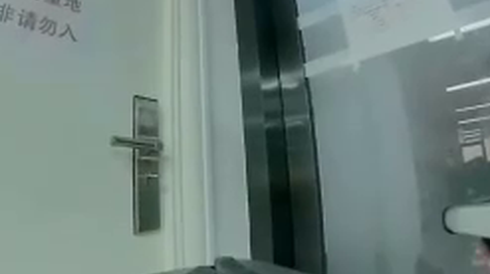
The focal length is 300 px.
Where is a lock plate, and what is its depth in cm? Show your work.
Pixel: (143, 165)
Endpoints: (136, 96), (136, 233)
Apparent size = 233 − 96 = 137 px
Real size ≈ 33.2 cm
Distance = focal length × real size ÷ apparent size = 300 × 33.2 ÷ 137 = 72.7 cm
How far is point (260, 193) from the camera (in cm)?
89.7
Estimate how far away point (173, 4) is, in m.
0.856
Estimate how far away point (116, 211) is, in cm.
63.7
